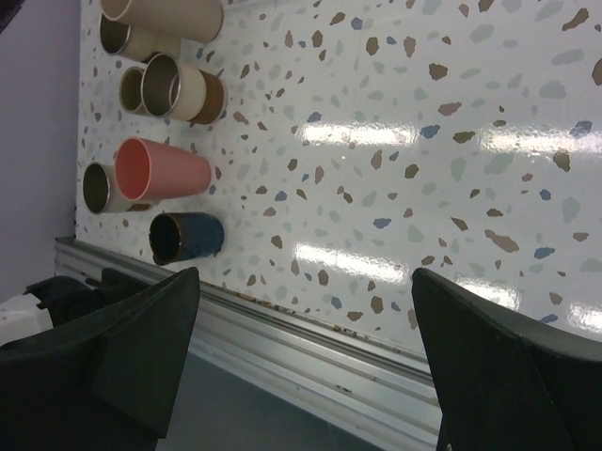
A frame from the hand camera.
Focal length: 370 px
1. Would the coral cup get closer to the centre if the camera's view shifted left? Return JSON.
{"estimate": "yes"}
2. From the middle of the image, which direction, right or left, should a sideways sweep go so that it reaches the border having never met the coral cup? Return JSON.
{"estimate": "right"}
